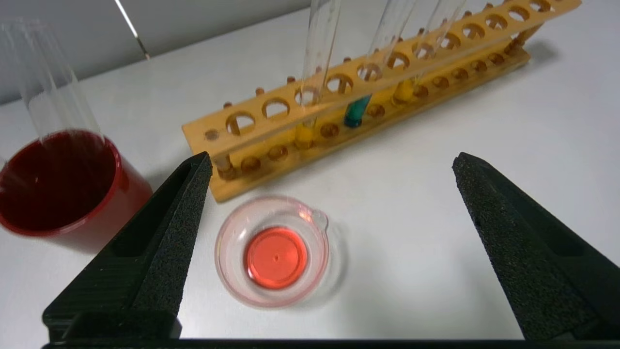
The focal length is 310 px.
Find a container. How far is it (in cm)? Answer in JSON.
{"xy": [273, 252], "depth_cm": 28.5}
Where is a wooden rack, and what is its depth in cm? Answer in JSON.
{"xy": [368, 92], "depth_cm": 26.9}
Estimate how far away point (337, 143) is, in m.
0.330
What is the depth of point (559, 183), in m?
0.325
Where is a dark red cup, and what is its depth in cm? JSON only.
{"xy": [58, 186], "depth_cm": 24.8}
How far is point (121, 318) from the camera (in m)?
0.061
